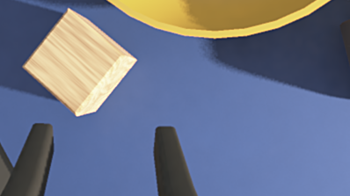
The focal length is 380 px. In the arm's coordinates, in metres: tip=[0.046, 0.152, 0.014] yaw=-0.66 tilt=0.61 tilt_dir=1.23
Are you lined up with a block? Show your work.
Block: at (78, 63)
Spot straight below the gripper: (142, 117)
Offset right in the picture ≈ -0.025 m
Offset up in the picture ≈ 0.026 m
Picture right, in the arm's axes = (cos(yaw), sin(yaw)) = (cos(-0.66), sin(-0.66)) = (0.790, -0.613)
Picture up, in the arm's axes = (-sin(yaw), cos(yaw)) = (0.613, 0.790)
Move = offset right × picture right + offset up × picture up = -0.025 × (0.790, -0.613) + 0.026 × (0.613, 0.790) = (-0.004, 0.036) m
Target = tip + move = (0.046, 0.152) + (-0.004, 0.036) = (0.042, 0.188) m
Length of the move = √((-0.004)² + 0.036²) = 0.036 m
Lined up (within 0.02 m)? 0.036 ≥ 0.02, so no
